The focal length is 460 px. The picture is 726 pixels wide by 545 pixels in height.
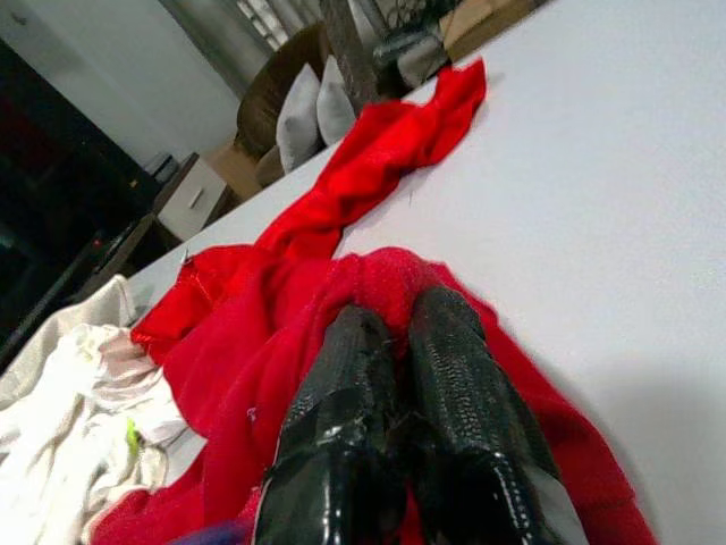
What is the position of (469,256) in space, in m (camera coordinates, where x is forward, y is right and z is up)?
(0.341, 0.078, 0.008)

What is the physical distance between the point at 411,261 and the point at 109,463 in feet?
1.401

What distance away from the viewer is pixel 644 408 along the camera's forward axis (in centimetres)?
19.8

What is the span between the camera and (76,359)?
0.478m

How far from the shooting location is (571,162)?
34.2 cm

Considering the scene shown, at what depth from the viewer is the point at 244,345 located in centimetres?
30.4

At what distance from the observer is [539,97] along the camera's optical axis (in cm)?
43.3

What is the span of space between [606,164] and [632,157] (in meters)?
0.016

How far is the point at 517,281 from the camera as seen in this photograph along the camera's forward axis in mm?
294

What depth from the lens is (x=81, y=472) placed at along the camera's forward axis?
40.2 cm

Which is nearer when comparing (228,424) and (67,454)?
(228,424)

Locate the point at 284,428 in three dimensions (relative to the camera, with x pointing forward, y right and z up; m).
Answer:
(0.066, -0.011, -0.023)

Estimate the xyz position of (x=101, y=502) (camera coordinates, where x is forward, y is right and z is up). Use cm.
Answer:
(38.7, -22.3, -20.0)

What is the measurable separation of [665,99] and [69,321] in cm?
76.2

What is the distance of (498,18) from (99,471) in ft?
3.746

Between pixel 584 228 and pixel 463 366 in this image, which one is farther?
pixel 584 228

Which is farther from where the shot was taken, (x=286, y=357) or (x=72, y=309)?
(x=72, y=309)

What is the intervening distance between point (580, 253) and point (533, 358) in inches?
2.96

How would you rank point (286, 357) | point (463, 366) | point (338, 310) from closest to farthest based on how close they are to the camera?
1. point (463, 366)
2. point (338, 310)
3. point (286, 357)

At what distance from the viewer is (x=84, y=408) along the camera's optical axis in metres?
0.449

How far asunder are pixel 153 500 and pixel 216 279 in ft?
0.659

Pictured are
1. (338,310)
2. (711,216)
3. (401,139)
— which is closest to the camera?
(338,310)

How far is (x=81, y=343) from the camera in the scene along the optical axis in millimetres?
497
